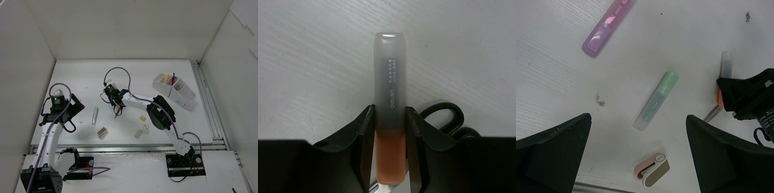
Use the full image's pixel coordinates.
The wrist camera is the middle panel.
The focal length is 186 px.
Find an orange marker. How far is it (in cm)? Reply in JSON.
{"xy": [390, 76], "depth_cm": 13.9}
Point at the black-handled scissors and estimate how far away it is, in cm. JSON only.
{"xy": [448, 113], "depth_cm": 15.7}
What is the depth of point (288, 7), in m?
0.134
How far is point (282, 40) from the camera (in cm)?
13.7
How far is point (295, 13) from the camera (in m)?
0.135
